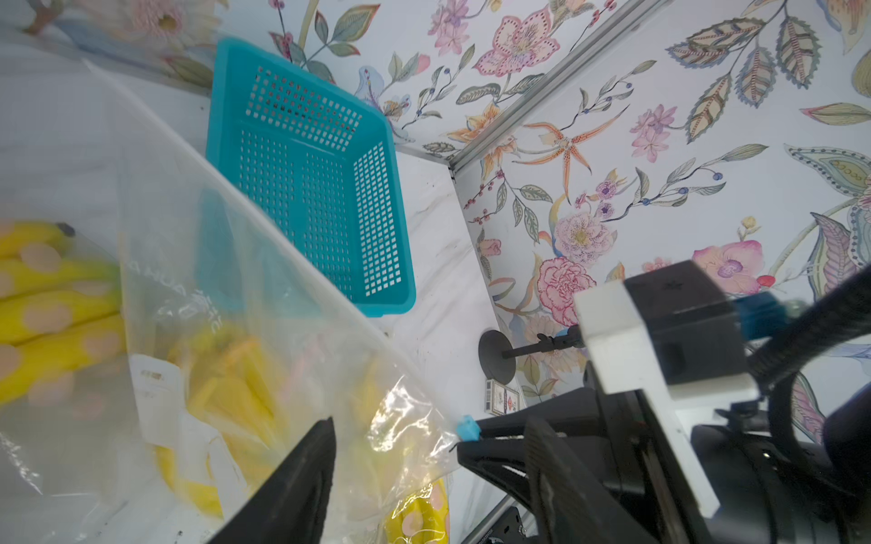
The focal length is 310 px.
how much further forward from the jaw tips to the small blue plastic slider located at (x=467, y=429) 2.0 inches
aim check on the small blue plastic slider located at (x=467, y=429), tolerance 1 inch
Answer yes or no. no
